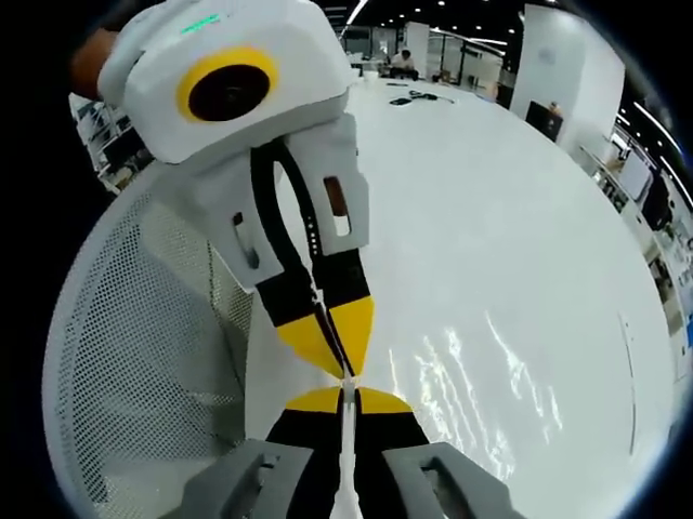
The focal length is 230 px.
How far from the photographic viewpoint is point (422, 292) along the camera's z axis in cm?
21.7

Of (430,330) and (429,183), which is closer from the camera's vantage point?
(430,330)

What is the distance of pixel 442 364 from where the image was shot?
17.8 cm

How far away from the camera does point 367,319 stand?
10.2 centimetres

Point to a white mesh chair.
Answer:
(141, 357)

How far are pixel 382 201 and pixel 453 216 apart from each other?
0.098 meters

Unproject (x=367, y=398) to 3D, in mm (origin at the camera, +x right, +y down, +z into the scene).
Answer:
(9, 53, 90)

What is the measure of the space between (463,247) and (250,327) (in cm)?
25.1

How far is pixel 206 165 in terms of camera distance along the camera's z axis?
0.057 m

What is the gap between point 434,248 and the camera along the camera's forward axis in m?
0.247

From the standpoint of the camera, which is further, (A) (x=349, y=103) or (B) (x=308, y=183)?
(A) (x=349, y=103)

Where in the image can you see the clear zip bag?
(476, 400)

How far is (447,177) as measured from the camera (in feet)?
1.075

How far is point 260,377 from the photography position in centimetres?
17.6

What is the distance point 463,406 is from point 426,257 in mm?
158

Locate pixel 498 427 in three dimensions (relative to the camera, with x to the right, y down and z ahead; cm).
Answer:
(13.7, 13.6, 13.9)

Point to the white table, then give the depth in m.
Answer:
[509,216], 0.280 m

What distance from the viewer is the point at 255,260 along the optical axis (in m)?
0.090

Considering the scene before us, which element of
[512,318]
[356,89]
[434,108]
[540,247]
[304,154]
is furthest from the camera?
[356,89]

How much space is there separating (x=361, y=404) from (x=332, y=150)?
10.2cm
